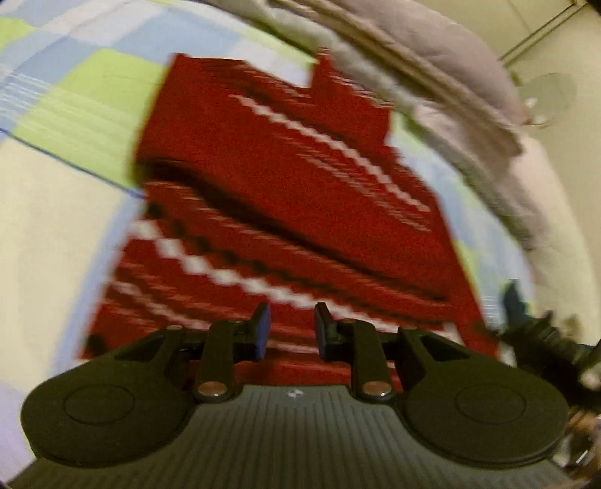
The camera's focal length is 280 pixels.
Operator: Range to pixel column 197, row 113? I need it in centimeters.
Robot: Approximately 25.0 centimeters.
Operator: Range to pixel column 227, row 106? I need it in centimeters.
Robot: Approximately 27.6 centimeters.
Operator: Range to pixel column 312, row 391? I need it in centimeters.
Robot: Approximately 6.3 centimeters.
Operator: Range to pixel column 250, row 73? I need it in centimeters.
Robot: Approximately 30.3 centimeters.
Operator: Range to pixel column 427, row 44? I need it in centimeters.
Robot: Approximately 42.0 centimeters.
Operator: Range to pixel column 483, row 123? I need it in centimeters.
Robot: Approximately 51.2 centimeters.
